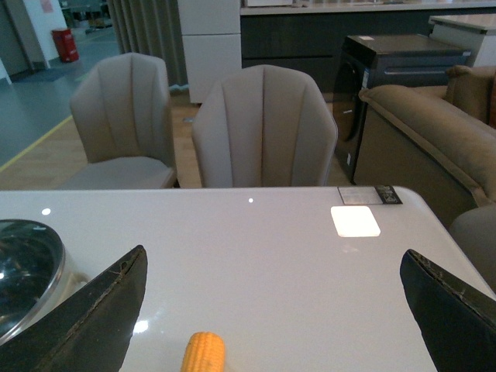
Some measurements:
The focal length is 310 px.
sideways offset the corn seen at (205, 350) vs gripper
2.4 inches to the left, approximately.
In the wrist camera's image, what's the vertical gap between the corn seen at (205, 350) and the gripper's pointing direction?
Jog 11.2 inches down.
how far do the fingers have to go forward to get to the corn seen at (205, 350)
5.8 inches ahead.
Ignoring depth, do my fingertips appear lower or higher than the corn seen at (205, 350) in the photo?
In the photo, the fingertips appear higher than the corn seen at (205, 350).
